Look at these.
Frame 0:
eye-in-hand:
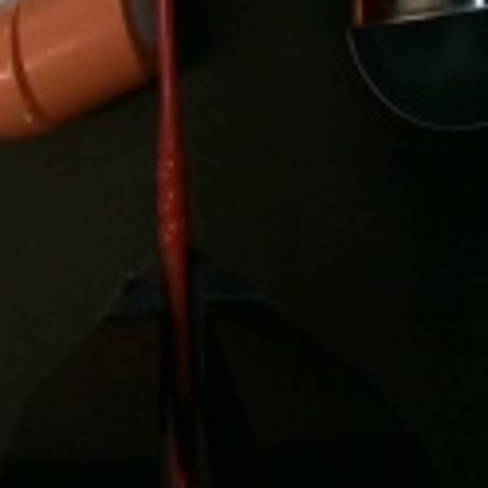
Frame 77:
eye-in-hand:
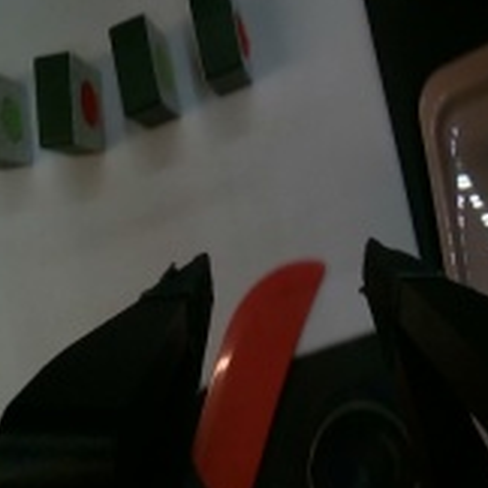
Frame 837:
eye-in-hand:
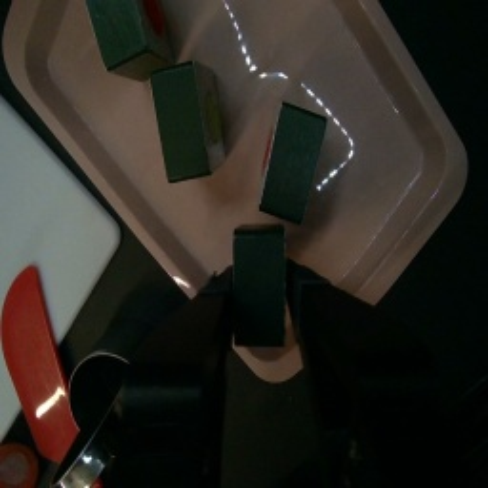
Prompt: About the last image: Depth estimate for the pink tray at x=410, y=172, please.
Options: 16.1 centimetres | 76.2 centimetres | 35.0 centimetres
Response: 16.1 centimetres

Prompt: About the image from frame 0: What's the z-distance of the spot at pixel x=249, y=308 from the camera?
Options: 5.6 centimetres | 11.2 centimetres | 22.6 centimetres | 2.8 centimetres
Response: 11.2 centimetres

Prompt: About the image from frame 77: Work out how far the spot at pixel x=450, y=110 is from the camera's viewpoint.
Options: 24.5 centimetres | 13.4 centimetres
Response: 24.5 centimetres

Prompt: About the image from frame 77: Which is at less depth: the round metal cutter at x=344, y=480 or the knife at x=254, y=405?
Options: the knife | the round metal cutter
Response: the round metal cutter

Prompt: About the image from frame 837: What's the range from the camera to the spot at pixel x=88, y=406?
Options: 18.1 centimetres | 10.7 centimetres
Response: 18.1 centimetres

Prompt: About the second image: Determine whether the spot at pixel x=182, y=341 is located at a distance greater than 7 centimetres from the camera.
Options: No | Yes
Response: Yes

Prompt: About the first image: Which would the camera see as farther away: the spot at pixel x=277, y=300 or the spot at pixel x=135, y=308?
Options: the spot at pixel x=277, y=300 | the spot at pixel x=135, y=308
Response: the spot at pixel x=277, y=300

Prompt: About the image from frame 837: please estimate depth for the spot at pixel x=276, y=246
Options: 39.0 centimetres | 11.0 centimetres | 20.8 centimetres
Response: 11.0 centimetres

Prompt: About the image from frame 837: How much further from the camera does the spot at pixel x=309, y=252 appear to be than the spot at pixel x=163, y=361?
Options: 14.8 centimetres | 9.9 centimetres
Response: 9.9 centimetres

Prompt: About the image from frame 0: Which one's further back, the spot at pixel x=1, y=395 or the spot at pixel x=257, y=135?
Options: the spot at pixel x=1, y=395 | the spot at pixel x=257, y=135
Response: the spot at pixel x=1, y=395

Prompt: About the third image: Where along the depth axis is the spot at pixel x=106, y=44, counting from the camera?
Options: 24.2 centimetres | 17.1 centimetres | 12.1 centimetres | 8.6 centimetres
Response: 12.1 centimetres

